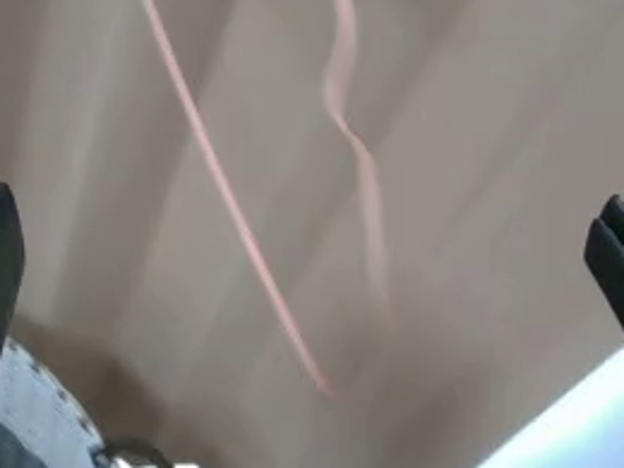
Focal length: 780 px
The depth of the spot at (258, 126) is 72.7 centimeters.
The spot at (8, 452) appears at a camera distance of 77.9 centimeters.
In the real scene, the spot at (154, 44) and the spot at (366, 130) are separated by 20.6 centimeters, point to point.
Relative to the camera, the spot at (154, 44) sits at a depth of 66.4 centimeters.
The distance from the camera to the spot at (8, 133) is 73.1 centimeters.
In the comparison between the spot at (366, 130) and the spot at (133, 330), the closer to the camera is the spot at (366, 130).
The straight-line distance between the spot at (190, 265) and the spot at (8, 133) is 24.6 centimeters.
The Euclidean distance from the spot at (133, 330) to the spot at (8, 452) measures 22.5 centimeters.
